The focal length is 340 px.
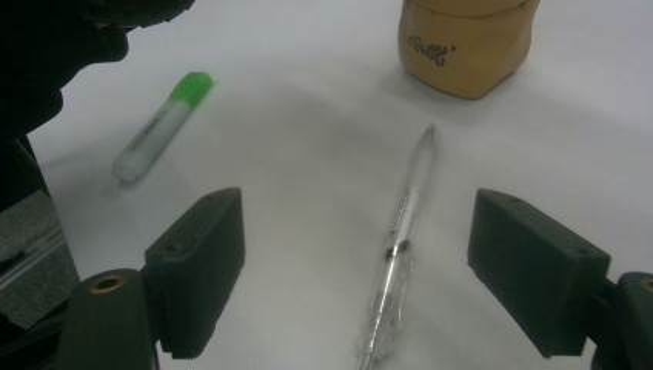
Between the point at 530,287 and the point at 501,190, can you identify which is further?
the point at 501,190

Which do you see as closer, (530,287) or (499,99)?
(530,287)

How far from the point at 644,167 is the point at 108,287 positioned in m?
0.229

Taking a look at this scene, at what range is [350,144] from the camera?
225 millimetres

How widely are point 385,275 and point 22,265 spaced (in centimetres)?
129.2

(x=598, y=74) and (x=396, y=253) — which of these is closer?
(x=396, y=253)

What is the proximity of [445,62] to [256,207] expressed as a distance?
15.0 centimetres

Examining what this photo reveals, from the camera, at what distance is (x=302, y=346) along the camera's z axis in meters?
0.155

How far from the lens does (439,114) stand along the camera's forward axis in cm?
22.2

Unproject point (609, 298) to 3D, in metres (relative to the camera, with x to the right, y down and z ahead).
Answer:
(0.054, 0.021, 0.063)

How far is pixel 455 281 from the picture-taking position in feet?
0.514

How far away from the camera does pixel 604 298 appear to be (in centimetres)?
6.4

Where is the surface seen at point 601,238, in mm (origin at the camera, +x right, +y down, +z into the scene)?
(127, 24, 153)

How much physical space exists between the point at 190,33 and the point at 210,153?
21.6cm

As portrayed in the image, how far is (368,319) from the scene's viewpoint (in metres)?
0.152

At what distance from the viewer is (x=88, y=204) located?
0.823ft

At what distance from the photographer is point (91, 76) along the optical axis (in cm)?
37.9
